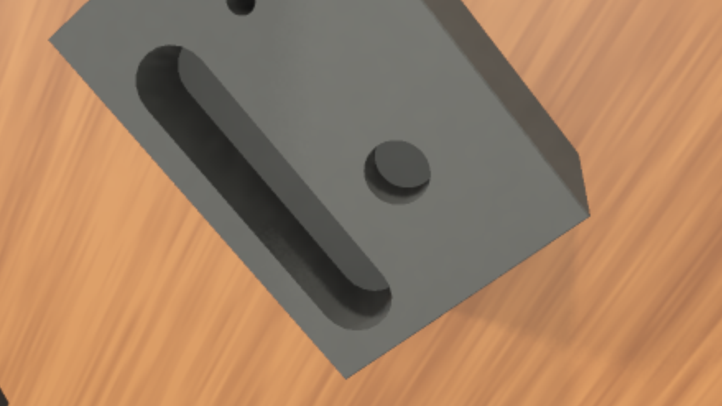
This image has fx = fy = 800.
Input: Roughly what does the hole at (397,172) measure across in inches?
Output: 0.7
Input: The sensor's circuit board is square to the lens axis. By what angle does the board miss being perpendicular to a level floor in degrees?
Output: 67
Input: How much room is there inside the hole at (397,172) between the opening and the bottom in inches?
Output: 0.6
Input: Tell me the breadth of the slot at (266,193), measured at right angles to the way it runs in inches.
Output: 0.8
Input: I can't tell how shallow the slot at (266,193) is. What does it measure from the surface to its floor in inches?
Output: 1.0
